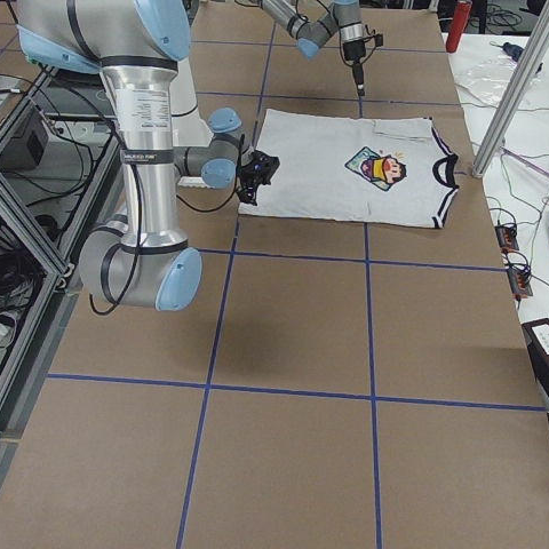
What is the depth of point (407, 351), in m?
1.073
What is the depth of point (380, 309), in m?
1.145
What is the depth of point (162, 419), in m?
0.977
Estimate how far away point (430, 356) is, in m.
1.066
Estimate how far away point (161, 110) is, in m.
0.674
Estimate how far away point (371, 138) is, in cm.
155.1
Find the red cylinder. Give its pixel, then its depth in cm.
(461, 17), 196.9 cm
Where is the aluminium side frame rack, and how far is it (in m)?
(7, 215), 1.731 m
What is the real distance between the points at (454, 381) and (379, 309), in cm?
25.6
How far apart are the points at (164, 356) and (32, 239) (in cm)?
123.5
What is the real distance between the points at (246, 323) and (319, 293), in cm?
21.8
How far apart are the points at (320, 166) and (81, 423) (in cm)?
104.4
